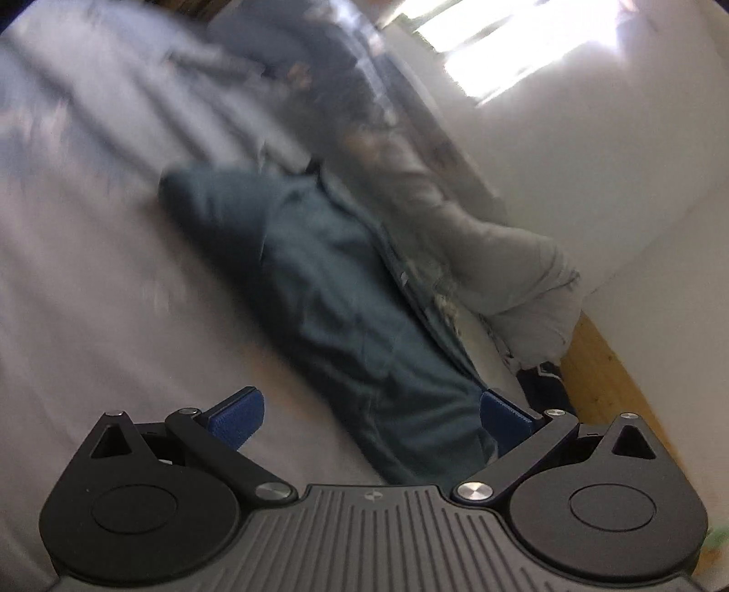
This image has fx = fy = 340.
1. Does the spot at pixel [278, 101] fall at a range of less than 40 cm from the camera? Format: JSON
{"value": false}
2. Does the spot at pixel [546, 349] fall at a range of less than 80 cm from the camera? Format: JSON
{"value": false}
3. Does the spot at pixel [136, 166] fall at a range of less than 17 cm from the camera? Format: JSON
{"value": false}
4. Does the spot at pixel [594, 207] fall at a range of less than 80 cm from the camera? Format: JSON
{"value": false}
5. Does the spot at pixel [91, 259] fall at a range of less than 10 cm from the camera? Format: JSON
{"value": false}
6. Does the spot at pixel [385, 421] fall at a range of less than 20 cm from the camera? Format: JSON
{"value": false}
